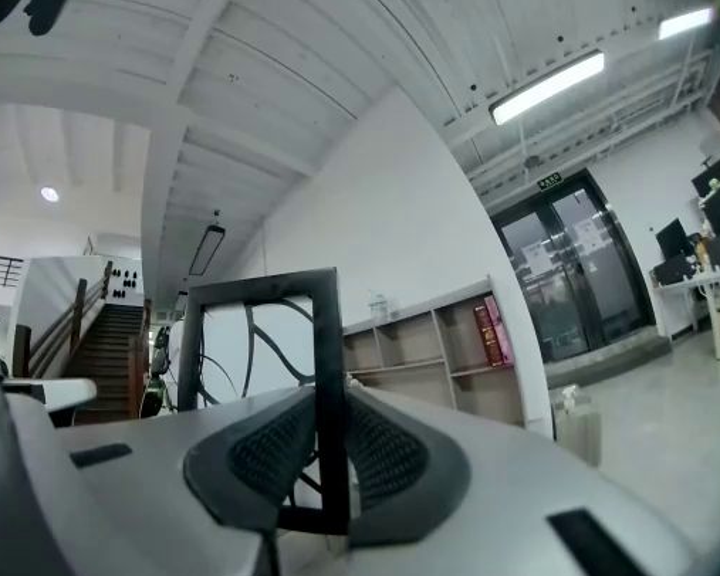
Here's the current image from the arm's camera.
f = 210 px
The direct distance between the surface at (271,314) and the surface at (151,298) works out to 198 in.
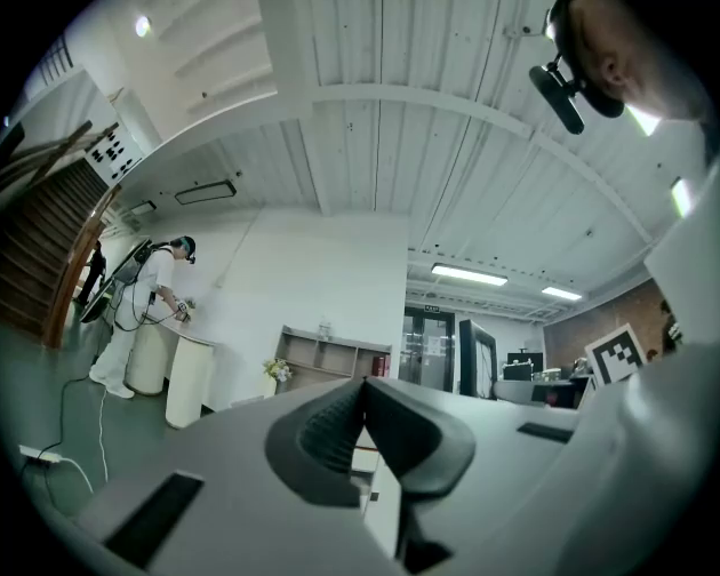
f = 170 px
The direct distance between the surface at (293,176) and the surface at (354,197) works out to 30 in.
